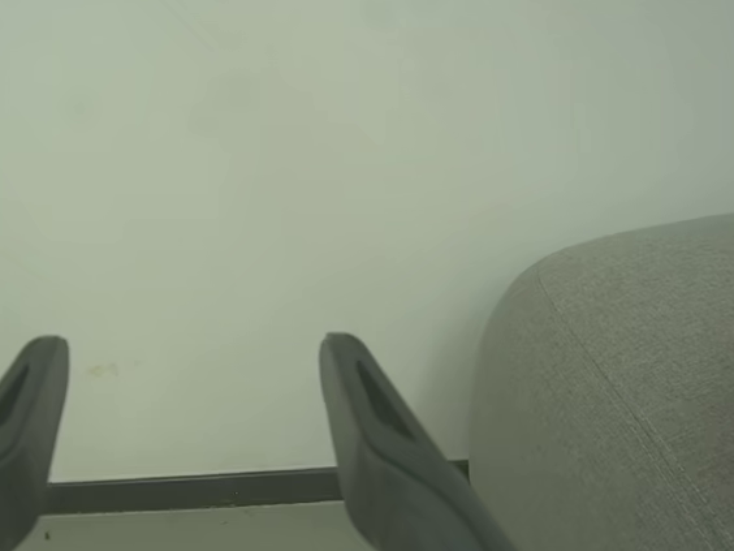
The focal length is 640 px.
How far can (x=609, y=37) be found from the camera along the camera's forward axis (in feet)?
1.724

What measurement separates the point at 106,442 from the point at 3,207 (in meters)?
0.286

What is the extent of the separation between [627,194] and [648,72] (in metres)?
0.094

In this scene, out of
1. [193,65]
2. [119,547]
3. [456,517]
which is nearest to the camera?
[456,517]

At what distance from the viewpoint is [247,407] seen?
657mm

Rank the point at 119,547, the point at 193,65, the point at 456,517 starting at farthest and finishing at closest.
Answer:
the point at 119,547 → the point at 193,65 → the point at 456,517

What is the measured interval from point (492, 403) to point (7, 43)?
48.8 cm

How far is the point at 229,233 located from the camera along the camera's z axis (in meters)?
0.576

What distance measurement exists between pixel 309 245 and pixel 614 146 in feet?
0.826

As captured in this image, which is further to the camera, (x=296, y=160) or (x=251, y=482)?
(x=251, y=482)

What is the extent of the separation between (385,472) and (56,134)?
541 mm

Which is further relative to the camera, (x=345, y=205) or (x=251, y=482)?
(x=251, y=482)

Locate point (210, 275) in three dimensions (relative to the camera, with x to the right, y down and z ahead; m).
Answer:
(-0.146, -0.001, 0.591)

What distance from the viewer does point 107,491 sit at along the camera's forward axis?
69.5 cm

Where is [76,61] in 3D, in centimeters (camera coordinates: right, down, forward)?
(-23.7, -17.9, 50.5)

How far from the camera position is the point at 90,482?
0.690m

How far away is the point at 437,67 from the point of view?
528 mm

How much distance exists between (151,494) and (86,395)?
0.151m

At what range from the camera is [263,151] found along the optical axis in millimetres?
547

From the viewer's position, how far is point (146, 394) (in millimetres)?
644

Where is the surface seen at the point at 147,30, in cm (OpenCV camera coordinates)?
(-17.3, -19.6, 50.0)

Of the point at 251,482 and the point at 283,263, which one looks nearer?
the point at 283,263

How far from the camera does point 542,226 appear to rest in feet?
1.921
